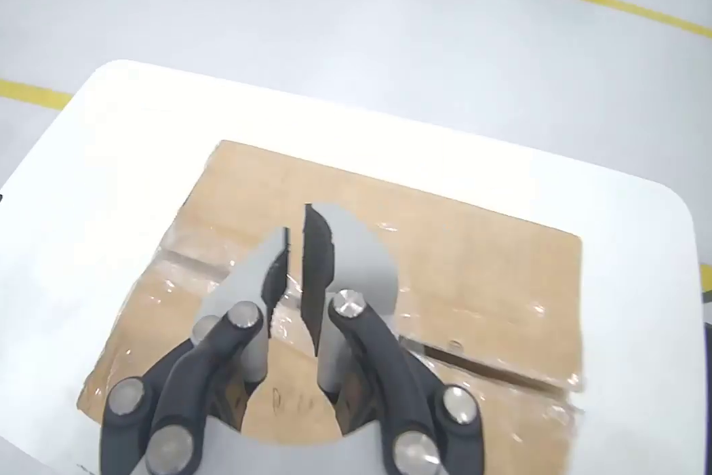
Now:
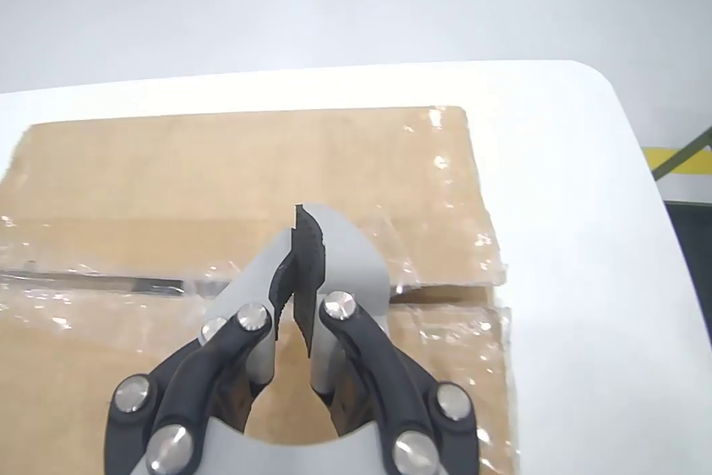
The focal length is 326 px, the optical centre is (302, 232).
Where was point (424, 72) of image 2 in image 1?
[528, 157]
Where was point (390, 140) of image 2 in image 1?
[518, 250]
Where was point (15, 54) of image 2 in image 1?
[125, 1]
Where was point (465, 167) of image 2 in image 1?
[572, 291]
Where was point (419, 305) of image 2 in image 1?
[515, 388]
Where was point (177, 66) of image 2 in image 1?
[272, 55]
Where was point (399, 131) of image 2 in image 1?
[527, 244]
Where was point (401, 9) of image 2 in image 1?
[499, 56]
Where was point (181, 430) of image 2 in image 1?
on the gripper
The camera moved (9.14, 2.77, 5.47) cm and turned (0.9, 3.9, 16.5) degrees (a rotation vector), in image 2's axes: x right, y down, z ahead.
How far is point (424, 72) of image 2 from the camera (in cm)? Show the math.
In image 1: (528, 157)
Lens distortion: too large to triangulate
Depth: about 42.3 cm
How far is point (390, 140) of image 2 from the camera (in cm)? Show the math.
In image 1: (518, 250)
Lens distortion: too large to triangulate
Depth: about 19.3 cm
